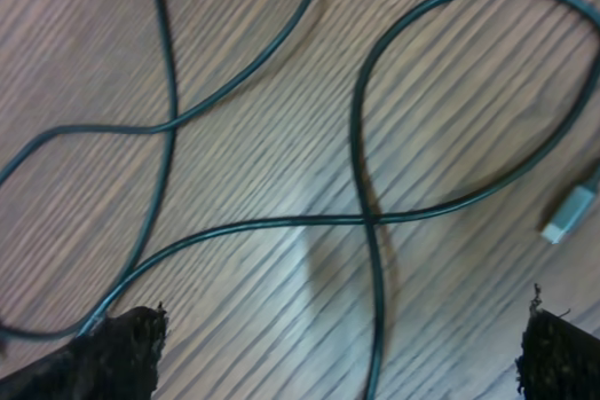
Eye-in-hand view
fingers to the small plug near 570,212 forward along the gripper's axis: 7.4 centimeters
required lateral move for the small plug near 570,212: right
